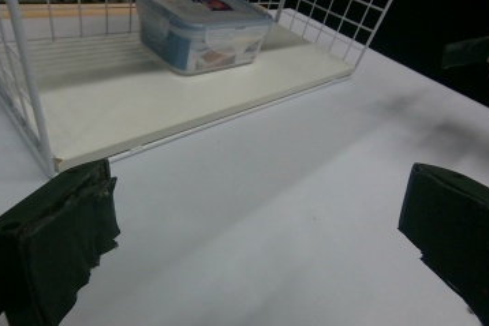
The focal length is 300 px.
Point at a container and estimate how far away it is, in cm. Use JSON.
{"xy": [204, 34], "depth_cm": 25.6}
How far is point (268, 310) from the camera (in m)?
0.15
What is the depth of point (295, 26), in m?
0.52
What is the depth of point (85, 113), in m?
0.21
